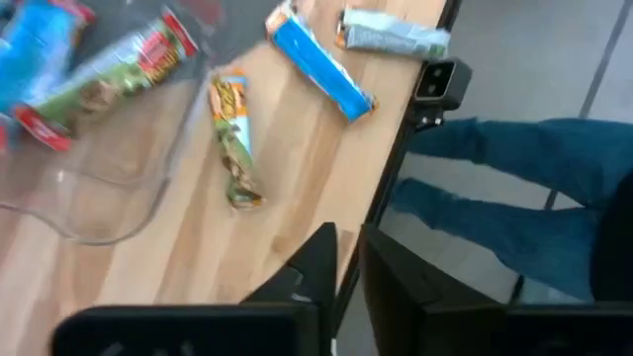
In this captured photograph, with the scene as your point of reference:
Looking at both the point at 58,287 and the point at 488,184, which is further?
the point at 488,184

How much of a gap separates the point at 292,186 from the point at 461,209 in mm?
771

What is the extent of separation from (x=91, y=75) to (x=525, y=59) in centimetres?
182.6

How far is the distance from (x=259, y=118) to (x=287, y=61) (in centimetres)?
6.1

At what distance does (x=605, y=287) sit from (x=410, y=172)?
0.84 meters

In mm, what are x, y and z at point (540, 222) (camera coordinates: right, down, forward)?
(523, 98, 750)

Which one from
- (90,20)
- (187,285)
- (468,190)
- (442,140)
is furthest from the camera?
(468,190)

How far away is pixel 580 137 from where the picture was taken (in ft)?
2.38

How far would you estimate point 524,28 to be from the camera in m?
1.50

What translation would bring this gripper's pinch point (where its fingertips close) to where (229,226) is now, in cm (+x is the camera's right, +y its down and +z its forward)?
(-9.7, 2.5, 20.2)

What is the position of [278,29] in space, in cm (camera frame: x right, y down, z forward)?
(-3.7, -13.8, 28.9)

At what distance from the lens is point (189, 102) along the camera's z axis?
280mm

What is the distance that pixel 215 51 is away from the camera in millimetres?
281

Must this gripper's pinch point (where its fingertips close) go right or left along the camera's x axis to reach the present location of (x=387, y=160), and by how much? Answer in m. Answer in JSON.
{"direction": "right", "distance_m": 0.069}

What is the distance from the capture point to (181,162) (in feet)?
0.94

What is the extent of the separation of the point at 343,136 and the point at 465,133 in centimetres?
81.2

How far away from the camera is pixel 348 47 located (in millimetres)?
332

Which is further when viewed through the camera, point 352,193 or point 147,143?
point 352,193

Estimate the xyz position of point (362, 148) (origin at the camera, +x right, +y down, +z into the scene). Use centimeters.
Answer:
(4.8, -3.7, 35.8)

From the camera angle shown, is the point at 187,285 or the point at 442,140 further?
the point at 442,140

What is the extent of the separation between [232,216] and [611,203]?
0.74 meters

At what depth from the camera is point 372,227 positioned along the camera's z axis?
4.04 inches

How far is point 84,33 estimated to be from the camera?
23.8 centimetres

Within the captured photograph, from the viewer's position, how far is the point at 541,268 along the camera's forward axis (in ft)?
2.42

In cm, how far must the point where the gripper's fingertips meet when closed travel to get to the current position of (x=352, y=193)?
25.3

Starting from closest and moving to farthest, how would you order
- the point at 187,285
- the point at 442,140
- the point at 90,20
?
1. the point at 90,20
2. the point at 187,285
3. the point at 442,140

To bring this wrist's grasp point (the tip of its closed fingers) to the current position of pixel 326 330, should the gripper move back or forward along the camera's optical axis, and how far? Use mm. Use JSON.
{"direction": "back", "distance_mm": 39}
